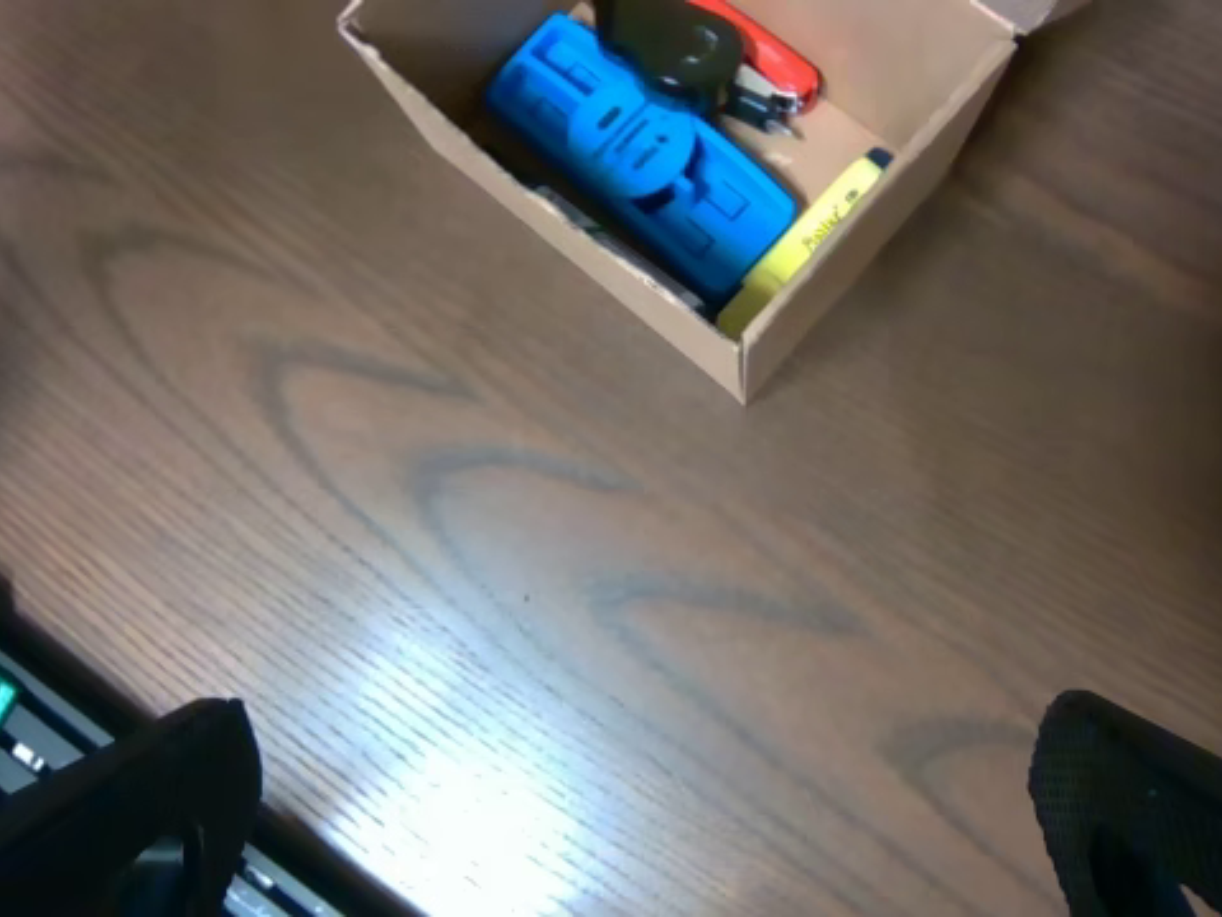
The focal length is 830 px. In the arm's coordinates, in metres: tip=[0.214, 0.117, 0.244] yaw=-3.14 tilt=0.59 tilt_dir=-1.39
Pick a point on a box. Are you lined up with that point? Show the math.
Box: at (912, 54)
Spot straight below the gripper: (711, 633)
Gap right in the picture: about 0.078 m
Gap up in the picture: about 0.218 m
Picture right, in the arm's axes = (cos(yaw), sin(yaw)) = (cos(-3.14), sin(-3.14)) = (-1.000, -0.002)
Picture up, in the arm's axes = (-sin(yaw), cos(yaw)) = (0.002, -1.000)
Move = gap right * picture right + gap up * picture up = 0.078 * (-1.000, -0.002) + 0.218 * (0.002, -1.000) = (-0.078, -0.218) m
Goal = tip + move = (0.214, 0.117) + (-0.078, -0.218) = (0.136, -0.101) m
Length of the move = sqrt((-0.078)^2 + (-0.218)^2) = 0.232 m
Lined up (within 0.02 m)? 0.232 >= 0.02, so no
